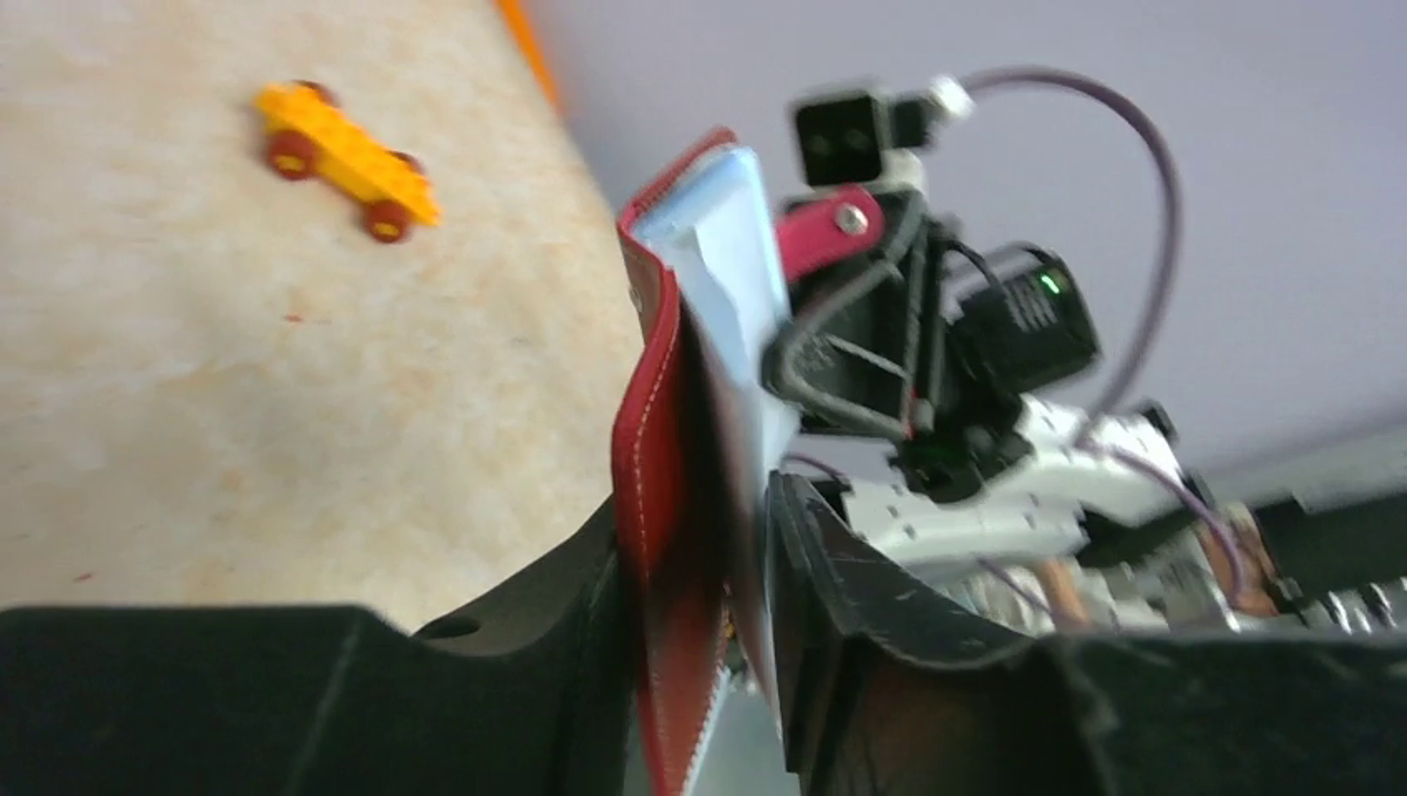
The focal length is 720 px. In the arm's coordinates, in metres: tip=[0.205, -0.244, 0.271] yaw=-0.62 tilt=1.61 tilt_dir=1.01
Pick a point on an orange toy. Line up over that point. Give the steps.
Orange toy: pixel (319, 145)
Where the gripper would land: (147, 742)
Error right in the picture ≈ -0.078 m, ignoring height (the point only appears right of the landing spot because of the viewpoint)
Error up in the picture ≈ 0.301 m
Picture right, in the arm's axes = (cos(yaw), sin(yaw)) = (cos(-0.62), sin(-0.62)) = (0.814, -0.581)
Picture up, in the arm's axes = (-sin(yaw), cos(yaw)) = (0.581, 0.814)
Move = error right * picture right + error up * picture up = -0.078 * (0.814, -0.581) + 0.301 * (0.581, 0.814) = (0.111, 0.290) m
Goal = tip + move = (0.205, -0.244) + (0.111, 0.290) = (0.316, 0.046) m
Distance to move = sqrt(0.111^2 + 0.290^2) = 0.311 m
Already lined up (within 0.02 m)? 0.311 >= 0.02, so no
